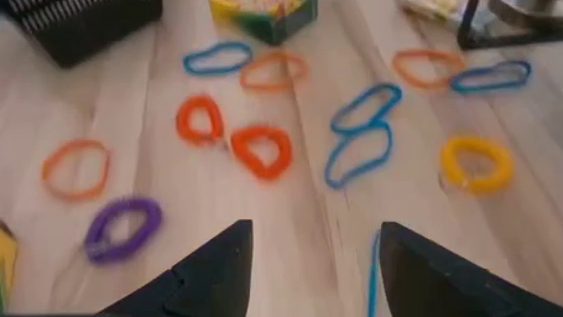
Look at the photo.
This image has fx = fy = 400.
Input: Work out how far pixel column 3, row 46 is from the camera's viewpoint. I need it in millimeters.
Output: 452
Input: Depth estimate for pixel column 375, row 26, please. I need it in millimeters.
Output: 428
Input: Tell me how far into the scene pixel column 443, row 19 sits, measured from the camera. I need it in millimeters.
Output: 413
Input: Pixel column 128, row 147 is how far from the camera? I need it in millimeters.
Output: 339
